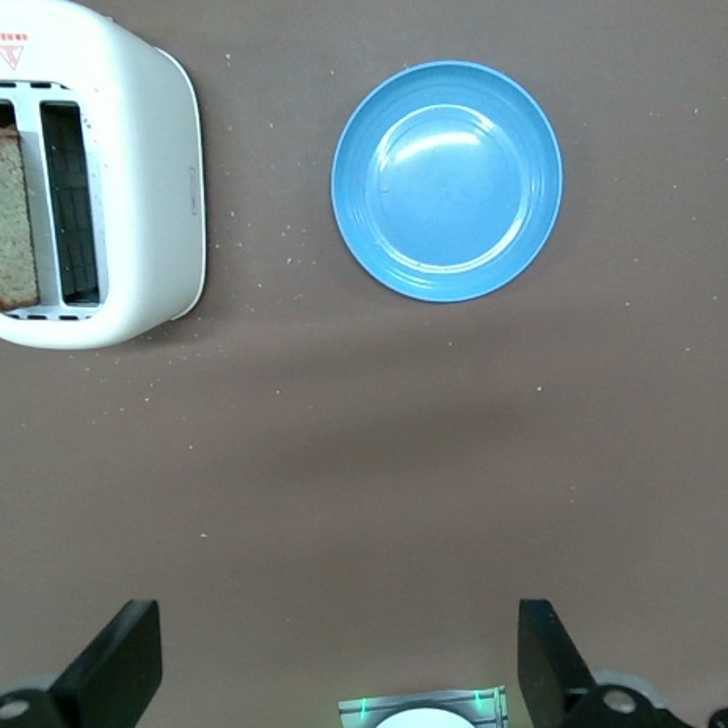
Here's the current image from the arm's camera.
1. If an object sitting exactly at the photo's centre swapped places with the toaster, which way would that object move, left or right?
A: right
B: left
B
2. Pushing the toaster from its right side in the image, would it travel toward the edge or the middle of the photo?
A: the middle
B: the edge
B
